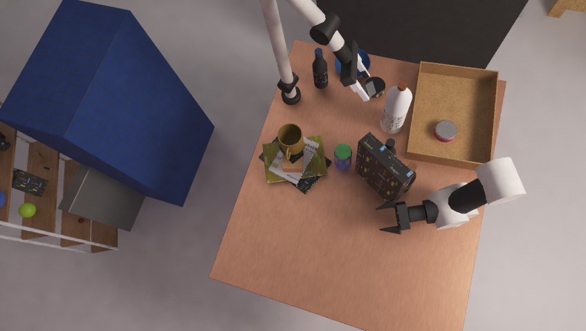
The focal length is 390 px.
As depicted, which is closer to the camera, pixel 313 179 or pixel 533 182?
pixel 313 179

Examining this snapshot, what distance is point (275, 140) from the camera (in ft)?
5.32

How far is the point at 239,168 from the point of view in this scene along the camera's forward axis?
8.338 ft

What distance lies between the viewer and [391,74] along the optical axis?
5.498ft

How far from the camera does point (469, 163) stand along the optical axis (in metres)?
1.45

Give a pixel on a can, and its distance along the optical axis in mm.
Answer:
[445, 130], 1528 mm

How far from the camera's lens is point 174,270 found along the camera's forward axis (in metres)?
2.38

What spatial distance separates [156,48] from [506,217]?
208.6cm

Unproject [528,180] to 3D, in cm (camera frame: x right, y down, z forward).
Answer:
(138.1, 9.0, 231.1)

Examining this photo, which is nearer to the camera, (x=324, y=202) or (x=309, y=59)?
(x=324, y=202)

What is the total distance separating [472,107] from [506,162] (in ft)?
1.70

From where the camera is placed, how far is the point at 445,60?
2163 millimetres

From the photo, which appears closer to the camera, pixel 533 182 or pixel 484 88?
pixel 484 88

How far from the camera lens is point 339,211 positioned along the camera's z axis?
4.959ft

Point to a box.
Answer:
(381, 168)

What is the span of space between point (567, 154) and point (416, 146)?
1381 mm

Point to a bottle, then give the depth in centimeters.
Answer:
(396, 108), 137.9 centimeters

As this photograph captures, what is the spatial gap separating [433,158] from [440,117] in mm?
205

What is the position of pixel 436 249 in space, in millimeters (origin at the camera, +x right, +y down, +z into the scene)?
(520, 307, 1427)

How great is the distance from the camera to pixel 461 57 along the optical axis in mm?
2100
